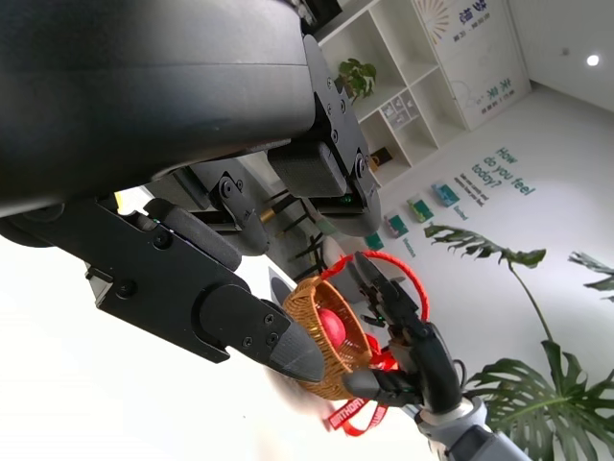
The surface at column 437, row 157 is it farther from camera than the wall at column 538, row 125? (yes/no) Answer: yes
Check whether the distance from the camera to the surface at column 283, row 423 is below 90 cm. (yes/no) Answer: yes
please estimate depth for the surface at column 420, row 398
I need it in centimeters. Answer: 37.2 cm
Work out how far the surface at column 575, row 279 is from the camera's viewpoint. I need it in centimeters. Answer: 252.3 cm
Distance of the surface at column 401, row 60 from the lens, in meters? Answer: 3.667 m
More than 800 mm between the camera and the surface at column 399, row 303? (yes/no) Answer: no
